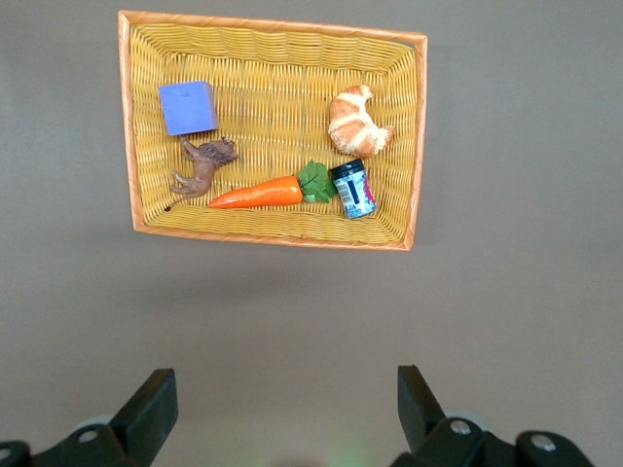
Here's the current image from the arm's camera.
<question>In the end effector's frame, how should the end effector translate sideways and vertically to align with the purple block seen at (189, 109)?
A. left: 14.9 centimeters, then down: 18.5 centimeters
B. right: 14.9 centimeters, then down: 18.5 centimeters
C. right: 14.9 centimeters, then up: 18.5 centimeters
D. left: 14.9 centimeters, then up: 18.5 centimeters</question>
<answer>D. left: 14.9 centimeters, then up: 18.5 centimeters</answer>
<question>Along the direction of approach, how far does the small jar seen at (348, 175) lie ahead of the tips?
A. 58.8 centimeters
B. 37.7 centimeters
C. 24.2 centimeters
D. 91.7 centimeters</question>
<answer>B. 37.7 centimeters</answer>
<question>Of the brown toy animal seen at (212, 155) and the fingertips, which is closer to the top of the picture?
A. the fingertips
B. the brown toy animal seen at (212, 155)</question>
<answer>B. the brown toy animal seen at (212, 155)</answer>
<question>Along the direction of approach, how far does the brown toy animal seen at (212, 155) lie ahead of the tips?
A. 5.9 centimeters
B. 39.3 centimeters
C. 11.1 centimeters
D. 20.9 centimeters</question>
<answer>B. 39.3 centimeters</answer>
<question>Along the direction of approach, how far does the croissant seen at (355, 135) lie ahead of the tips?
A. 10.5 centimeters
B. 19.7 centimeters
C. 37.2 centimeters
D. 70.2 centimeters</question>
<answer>C. 37.2 centimeters</answer>
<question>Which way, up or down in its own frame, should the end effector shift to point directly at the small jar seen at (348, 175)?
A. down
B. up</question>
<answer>B. up</answer>
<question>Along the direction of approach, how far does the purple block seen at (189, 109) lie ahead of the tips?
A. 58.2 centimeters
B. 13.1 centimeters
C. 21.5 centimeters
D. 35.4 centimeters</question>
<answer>D. 35.4 centimeters</answer>
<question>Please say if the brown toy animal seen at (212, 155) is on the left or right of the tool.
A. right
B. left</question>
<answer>B. left</answer>
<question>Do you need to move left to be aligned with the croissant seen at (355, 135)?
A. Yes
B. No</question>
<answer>B. No</answer>
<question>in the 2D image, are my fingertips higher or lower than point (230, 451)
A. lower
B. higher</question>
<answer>B. higher</answer>
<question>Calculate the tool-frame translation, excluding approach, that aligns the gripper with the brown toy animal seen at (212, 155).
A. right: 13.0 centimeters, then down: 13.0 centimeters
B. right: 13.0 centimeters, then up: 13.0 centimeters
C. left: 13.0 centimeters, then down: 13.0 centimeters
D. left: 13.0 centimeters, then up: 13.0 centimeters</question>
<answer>D. left: 13.0 centimeters, then up: 13.0 centimeters</answer>
